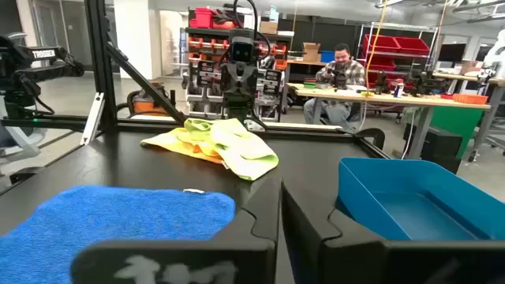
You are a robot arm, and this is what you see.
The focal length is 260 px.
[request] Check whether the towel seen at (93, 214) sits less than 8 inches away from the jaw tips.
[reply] No
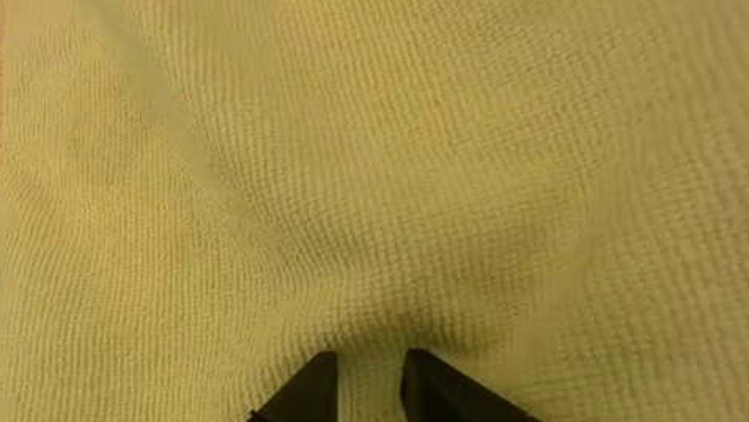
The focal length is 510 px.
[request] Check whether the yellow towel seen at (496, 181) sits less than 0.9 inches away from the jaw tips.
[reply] No
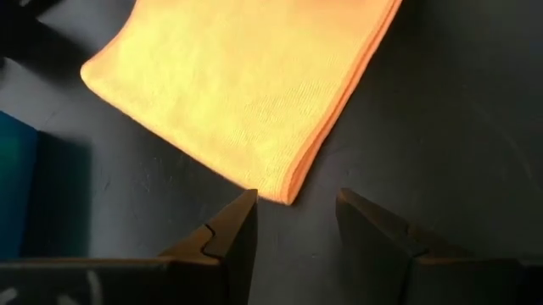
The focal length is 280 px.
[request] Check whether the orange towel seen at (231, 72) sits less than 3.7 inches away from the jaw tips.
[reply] No
